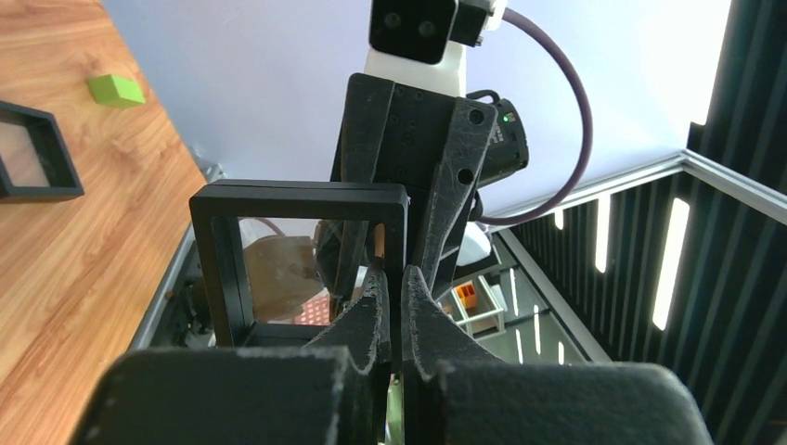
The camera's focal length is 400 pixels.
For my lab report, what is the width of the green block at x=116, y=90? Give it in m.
Looks like 0.033 m.
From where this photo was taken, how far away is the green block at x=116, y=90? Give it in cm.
The green block at x=116, y=90 sits about 41.0 cm away.
